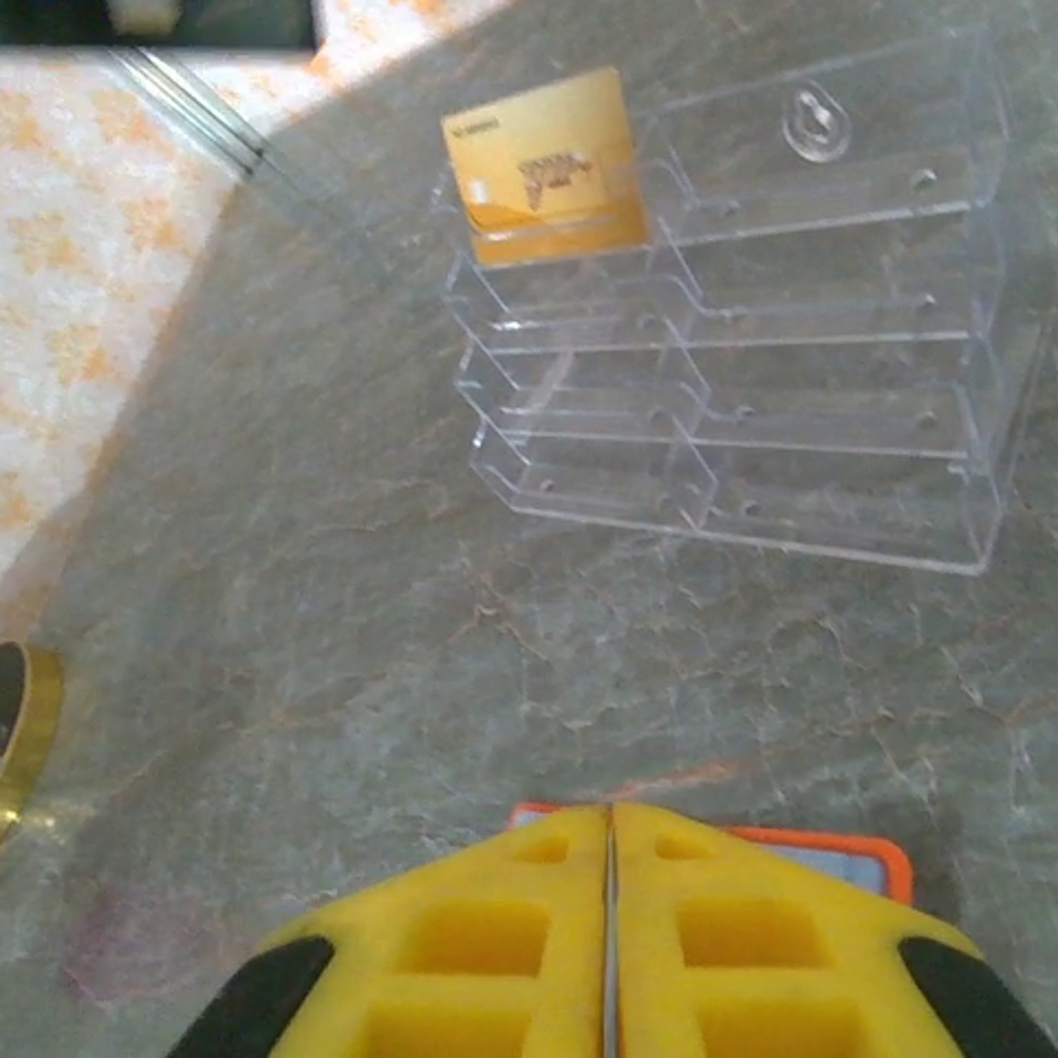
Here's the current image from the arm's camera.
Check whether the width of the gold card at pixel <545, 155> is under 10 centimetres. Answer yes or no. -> Yes.
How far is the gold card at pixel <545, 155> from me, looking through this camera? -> 29.7 centimetres.
